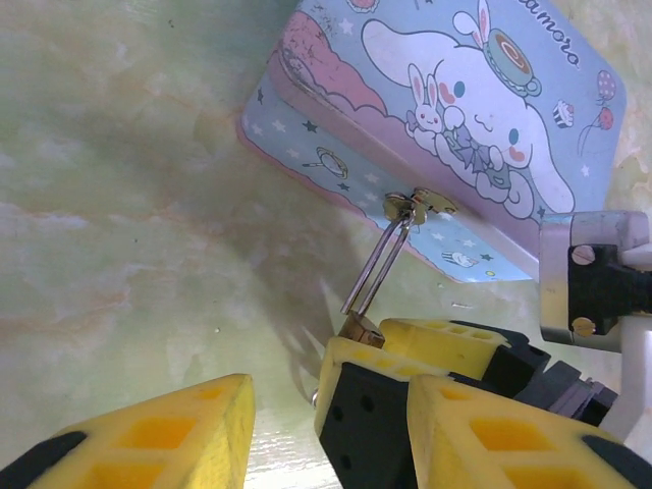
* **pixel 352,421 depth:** 141mm
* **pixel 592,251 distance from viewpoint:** 109mm
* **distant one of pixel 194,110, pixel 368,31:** pixel 194,110
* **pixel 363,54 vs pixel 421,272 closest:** pixel 363,54
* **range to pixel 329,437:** 152mm
